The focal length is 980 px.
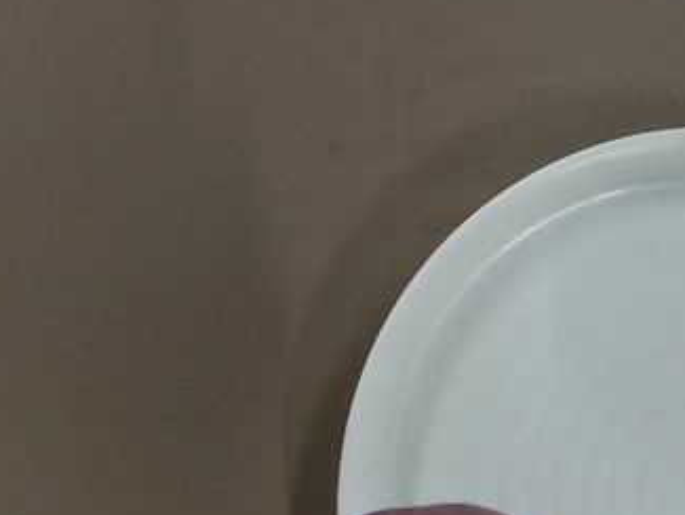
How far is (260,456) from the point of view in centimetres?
25.6

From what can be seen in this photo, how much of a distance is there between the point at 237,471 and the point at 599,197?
0.116 m

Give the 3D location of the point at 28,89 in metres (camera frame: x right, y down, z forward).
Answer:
(-0.082, -0.044, 0.254)

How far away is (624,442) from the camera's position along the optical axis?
25.3 cm

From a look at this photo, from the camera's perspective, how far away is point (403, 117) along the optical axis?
0.256 metres

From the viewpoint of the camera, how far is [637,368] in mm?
253

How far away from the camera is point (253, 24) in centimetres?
25.5

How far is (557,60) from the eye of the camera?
0.256 m

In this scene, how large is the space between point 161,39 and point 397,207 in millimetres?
76

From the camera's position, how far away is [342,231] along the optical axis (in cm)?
25.6

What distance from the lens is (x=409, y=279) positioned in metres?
0.256

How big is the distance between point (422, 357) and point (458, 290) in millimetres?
19

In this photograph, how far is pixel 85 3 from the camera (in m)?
0.254

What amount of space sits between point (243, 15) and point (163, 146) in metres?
0.040

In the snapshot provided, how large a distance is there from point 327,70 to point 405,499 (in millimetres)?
111

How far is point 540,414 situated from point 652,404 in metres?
0.029

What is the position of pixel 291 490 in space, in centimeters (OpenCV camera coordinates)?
(-1.3, 5.9, 25.6)

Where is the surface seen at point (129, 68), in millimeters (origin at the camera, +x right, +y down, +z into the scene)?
(-56, -49, 254)
